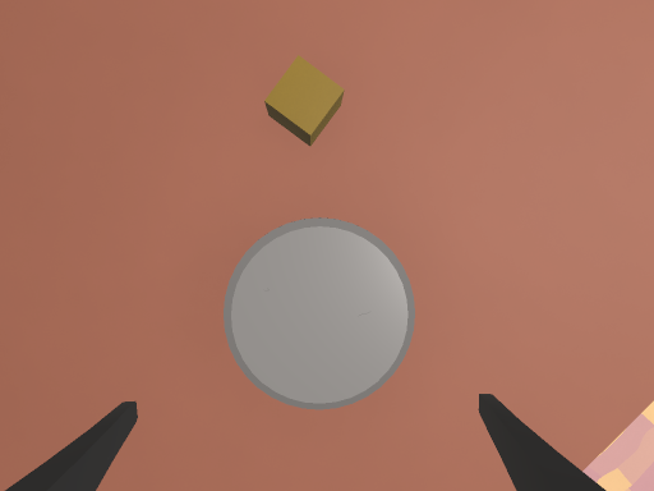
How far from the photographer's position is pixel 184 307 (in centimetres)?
24.8

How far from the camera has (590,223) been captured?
25.6 cm

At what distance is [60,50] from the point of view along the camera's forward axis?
0.246 meters

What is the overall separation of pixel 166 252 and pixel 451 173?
5.88 inches

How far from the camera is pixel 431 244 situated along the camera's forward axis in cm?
25.3

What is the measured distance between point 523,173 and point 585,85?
56 mm

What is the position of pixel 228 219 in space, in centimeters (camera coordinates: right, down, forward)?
(-5.0, -1.3, 24.9)

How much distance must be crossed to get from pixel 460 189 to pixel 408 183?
0.027m

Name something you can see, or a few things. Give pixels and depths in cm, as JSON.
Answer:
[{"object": "cube", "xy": [304, 100], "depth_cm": 22.4}, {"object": "can", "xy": [318, 313], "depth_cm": 21.5}]

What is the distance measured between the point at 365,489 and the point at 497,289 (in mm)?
121

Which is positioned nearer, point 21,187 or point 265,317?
point 265,317

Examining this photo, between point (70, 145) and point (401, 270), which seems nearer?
point (401, 270)

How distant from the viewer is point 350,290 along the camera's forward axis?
0.216 m

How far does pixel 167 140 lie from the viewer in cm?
24.8

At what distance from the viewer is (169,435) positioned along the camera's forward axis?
248mm

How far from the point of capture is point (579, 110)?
256mm

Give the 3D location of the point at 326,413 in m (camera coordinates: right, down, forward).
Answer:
(0.000, 0.085, 0.251)
